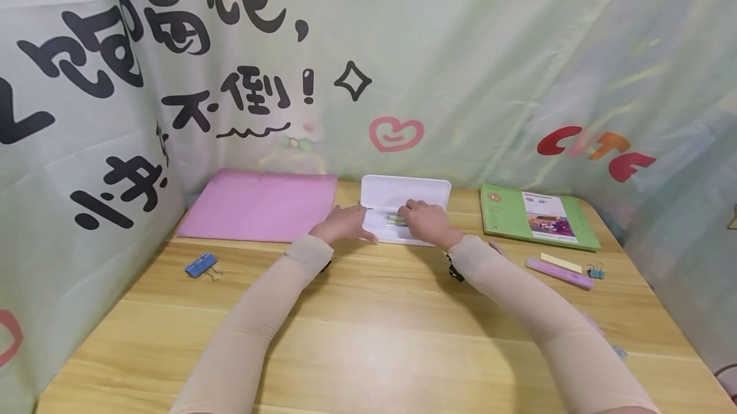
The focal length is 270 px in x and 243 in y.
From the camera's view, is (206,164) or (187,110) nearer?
(187,110)

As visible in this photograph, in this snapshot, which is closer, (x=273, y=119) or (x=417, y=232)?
(x=417, y=232)

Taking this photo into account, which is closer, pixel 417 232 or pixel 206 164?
pixel 417 232

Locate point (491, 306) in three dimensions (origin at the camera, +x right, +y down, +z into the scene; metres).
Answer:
(0.228, 0.199, 0.483)

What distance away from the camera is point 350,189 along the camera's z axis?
0.722 m

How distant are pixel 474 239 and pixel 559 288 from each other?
0.796 ft

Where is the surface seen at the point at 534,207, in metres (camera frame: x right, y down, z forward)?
(0.414, 0.000, 0.656)

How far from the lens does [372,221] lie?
621mm

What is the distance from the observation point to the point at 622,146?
575 mm

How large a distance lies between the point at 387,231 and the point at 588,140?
48.8 cm

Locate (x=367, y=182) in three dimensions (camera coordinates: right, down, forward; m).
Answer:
(0.009, -0.061, 0.615)

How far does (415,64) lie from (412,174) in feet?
0.942

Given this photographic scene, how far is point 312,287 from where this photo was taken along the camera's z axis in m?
0.516

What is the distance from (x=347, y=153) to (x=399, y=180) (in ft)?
0.513

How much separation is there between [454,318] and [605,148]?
1.752 feet

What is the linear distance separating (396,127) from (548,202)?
430 mm

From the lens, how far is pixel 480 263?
41.9cm

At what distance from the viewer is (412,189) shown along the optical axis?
0.604 metres

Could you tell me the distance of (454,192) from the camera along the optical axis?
0.749m

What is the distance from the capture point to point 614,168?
1.975 feet

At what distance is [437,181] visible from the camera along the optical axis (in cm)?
59.7
